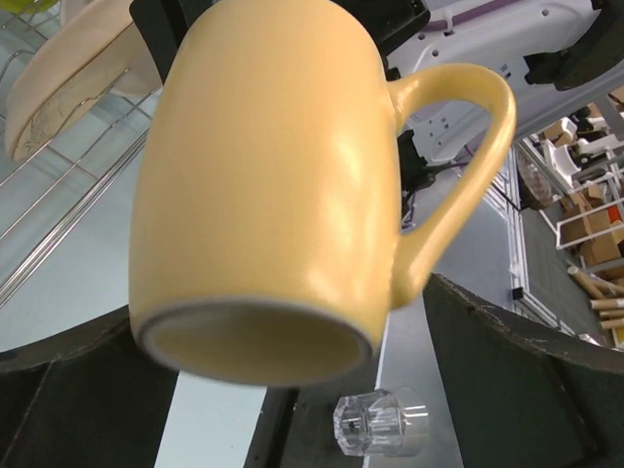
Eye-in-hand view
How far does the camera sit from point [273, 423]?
Approx. 44.7 centimeters.
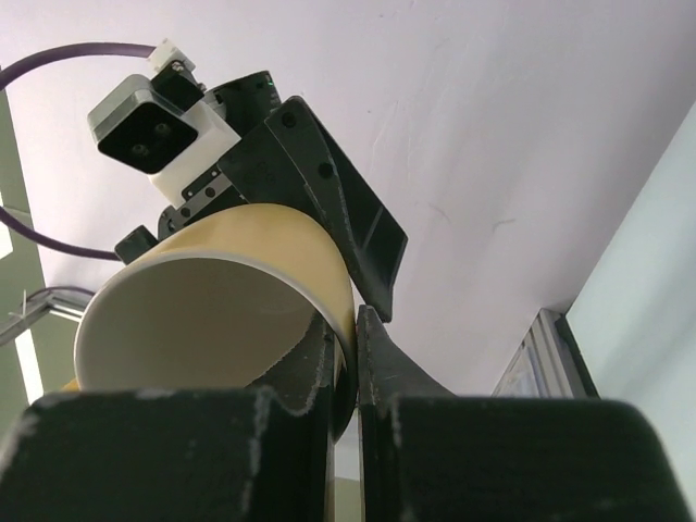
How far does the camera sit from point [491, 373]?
Approx. 77.9 centimeters.
